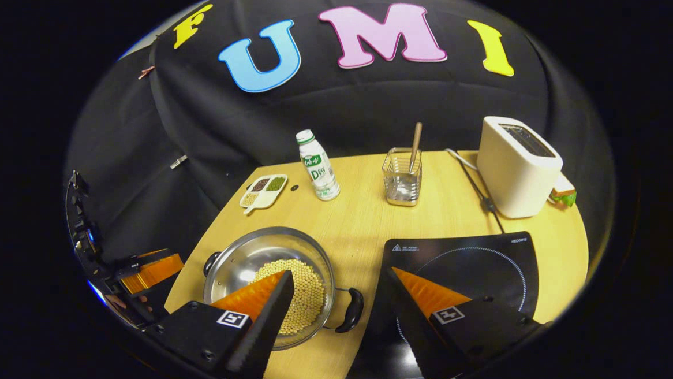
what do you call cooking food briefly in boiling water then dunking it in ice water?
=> Blanching
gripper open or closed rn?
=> The gripper is open.
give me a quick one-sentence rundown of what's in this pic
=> A fisheye view of a gripper over a wooden table with a pot of small yellowish round pieces, a black cooktop, a white bottle, a wire basket and a white toaster, with big colorful letters on a black curtain behind.
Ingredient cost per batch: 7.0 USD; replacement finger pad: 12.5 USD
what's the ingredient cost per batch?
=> The ingredient cost per batch is 7.0 USD.
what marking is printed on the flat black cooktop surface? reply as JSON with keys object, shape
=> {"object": "cooktop", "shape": "circle"}
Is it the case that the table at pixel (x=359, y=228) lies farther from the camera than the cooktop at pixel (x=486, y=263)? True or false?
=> true
